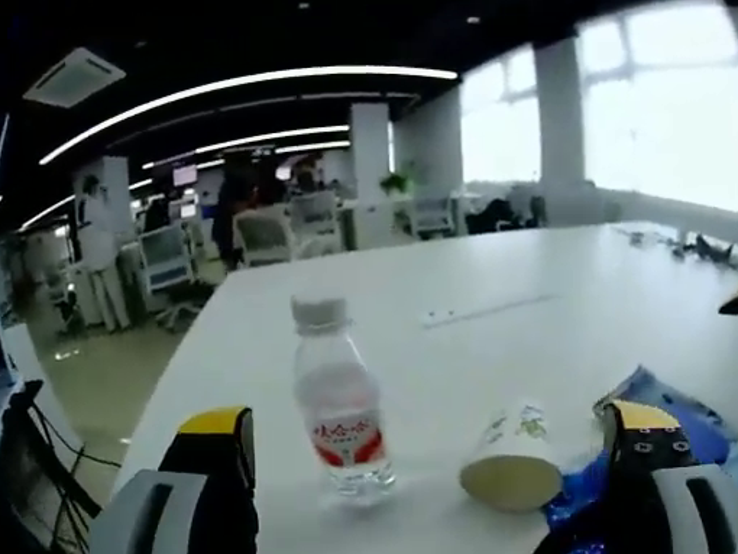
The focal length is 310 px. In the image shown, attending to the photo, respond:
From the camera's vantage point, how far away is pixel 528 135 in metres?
2.799

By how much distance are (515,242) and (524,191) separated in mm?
2000

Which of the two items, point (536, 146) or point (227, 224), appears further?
point (536, 146)

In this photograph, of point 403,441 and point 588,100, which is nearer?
point 403,441

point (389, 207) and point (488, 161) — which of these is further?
point (488, 161)

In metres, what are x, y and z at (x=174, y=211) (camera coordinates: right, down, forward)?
(-2.153, -0.690, 2.809)

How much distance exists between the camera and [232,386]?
1.230 ft

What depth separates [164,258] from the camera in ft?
7.351

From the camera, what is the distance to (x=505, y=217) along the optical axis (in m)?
2.522

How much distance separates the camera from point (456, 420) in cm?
28.1

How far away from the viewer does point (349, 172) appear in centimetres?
547.4

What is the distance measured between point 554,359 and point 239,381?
0.433m

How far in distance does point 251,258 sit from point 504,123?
10.404ft

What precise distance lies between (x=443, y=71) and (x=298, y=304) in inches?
179.75

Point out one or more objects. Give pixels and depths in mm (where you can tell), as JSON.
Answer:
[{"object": "white table", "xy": [536, 336], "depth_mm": 405}, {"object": "paper cup", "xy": [511, 456], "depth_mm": 158}, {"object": "small clear water bottle", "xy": [342, 408]}, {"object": "white strip", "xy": [484, 310], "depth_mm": 518}, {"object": "blue packet", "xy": [686, 430]}]

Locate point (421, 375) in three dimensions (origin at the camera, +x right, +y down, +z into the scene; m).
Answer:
(0.064, 0.123, 0.366)

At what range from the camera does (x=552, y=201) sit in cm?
136.6

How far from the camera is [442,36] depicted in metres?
2.869
